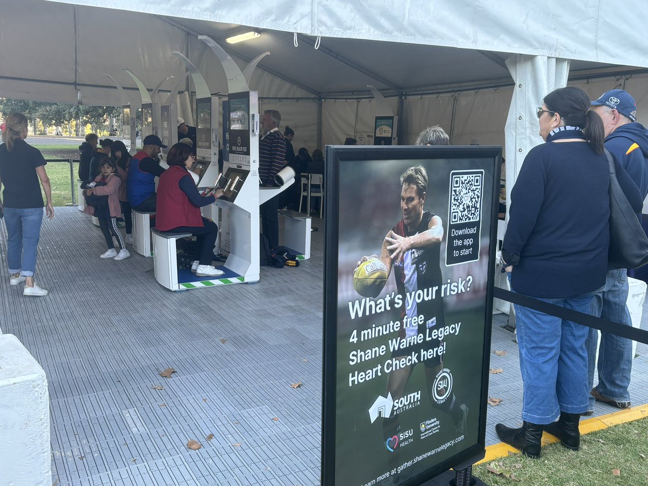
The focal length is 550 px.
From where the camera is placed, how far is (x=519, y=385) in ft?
11.9

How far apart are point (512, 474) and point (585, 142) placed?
5.21 feet

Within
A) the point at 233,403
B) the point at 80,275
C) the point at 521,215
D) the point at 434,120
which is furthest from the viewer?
the point at 434,120

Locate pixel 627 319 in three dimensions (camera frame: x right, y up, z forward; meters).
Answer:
(1.69, -0.43, 3.09)

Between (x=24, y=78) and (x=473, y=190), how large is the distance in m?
10.3

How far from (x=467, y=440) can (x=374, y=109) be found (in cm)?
1009

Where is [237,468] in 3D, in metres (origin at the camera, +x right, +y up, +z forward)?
(-0.41, -1.07, 2.63)

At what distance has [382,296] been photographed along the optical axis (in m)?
1.76

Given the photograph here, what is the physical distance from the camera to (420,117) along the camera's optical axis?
10781mm

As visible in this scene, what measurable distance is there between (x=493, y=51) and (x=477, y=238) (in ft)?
8.13

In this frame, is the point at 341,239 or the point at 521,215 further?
the point at 521,215

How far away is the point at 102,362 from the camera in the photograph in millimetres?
3807

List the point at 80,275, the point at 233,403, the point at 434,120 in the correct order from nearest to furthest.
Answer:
the point at 233,403
the point at 80,275
the point at 434,120

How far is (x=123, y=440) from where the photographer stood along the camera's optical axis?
2836mm

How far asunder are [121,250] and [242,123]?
7.92 ft

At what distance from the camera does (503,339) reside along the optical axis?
443 centimetres

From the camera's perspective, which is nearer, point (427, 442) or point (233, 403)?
point (427, 442)

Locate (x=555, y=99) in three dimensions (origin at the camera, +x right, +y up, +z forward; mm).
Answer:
(1079, 669, 2586)

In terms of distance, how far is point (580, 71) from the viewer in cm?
759

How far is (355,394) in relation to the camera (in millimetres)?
1754

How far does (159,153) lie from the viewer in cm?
739

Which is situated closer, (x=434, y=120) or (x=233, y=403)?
(x=233, y=403)

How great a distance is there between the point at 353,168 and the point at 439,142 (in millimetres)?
2401
